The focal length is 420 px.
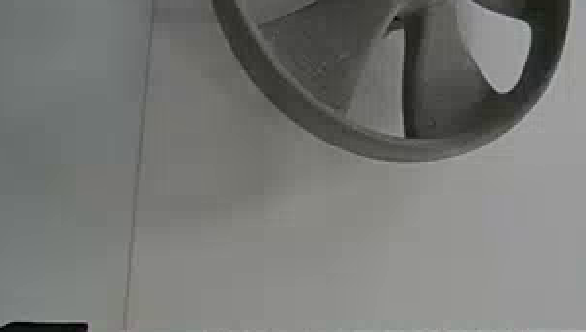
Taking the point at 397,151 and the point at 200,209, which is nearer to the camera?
the point at 397,151

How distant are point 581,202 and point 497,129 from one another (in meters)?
0.188

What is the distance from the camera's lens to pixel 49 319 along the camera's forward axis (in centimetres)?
34.3

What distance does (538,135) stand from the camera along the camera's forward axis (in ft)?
1.342

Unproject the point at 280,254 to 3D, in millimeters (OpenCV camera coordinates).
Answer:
(-11, 77, 370)

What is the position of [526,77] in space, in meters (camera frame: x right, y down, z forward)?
(0.192, -0.073, 0.338)

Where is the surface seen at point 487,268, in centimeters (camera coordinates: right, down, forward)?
(18.2, 9.6, 39.2)

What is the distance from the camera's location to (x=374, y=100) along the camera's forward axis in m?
0.391

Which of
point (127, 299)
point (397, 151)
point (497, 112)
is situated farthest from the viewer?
point (127, 299)

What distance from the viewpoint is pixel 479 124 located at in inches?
12.35

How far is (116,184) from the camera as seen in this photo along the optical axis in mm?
358

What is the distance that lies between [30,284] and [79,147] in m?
0.115

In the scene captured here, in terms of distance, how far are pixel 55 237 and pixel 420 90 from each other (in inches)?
12.34

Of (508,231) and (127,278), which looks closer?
(127,278)

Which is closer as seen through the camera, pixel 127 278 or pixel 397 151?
pixel 397 151

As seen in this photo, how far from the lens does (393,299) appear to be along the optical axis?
379 mm

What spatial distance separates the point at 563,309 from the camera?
398 millimetres

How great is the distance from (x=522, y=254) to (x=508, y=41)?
211 mm

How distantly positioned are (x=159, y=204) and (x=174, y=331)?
0.346 feet

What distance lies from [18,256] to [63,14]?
20.7 cm

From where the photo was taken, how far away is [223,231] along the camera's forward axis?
0.365 m

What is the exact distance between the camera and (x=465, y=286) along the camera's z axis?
38.8 cm

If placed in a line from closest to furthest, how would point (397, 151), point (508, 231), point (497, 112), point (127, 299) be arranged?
1. point (397, 151)
2. point (497, 112)
3. point (127, 299)
4. point (508, 231)
